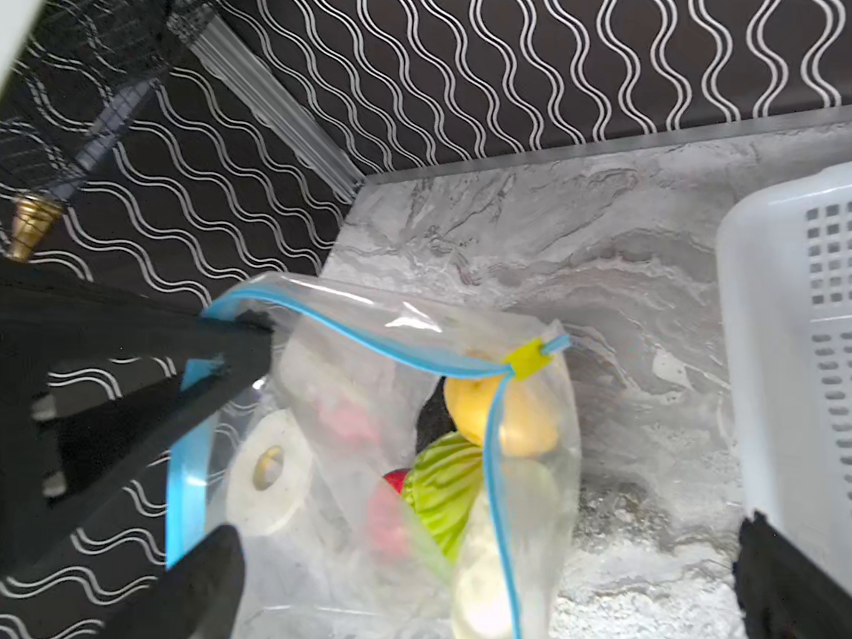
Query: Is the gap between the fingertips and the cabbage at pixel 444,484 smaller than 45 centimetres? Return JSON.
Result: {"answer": true}
